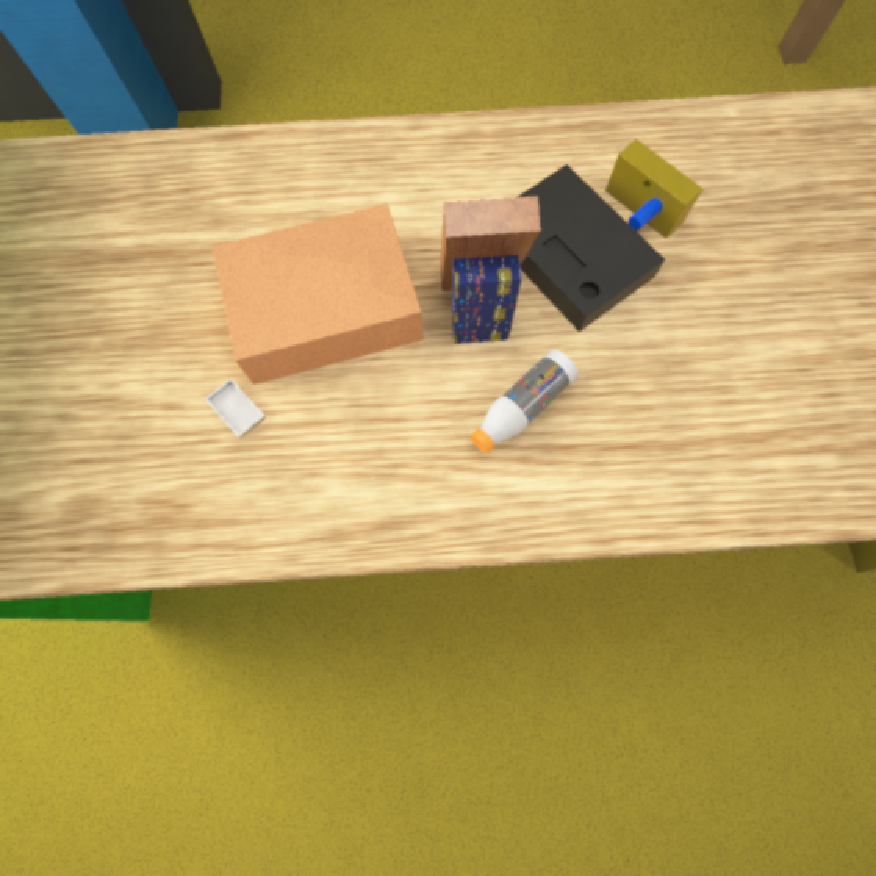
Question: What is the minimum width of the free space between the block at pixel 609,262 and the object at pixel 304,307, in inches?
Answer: 5.1

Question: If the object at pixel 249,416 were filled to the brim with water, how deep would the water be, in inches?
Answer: 0.3

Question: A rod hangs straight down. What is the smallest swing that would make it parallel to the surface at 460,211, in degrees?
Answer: 71

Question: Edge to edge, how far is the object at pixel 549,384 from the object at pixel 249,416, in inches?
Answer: 10.1

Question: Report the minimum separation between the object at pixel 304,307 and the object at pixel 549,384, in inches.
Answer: 5.2

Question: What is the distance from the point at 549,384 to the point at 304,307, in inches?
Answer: 12.2

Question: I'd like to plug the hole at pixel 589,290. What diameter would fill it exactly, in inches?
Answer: 1.0

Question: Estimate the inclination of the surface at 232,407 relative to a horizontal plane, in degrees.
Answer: 1

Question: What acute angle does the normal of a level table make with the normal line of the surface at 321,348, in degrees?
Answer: 90

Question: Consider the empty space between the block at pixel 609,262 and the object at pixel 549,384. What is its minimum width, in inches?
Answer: 2.4

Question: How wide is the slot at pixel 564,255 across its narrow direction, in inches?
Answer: 1.0

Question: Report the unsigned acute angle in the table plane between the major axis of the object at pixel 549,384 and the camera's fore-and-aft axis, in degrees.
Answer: 48

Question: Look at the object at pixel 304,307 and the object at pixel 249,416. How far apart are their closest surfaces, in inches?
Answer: 0.6

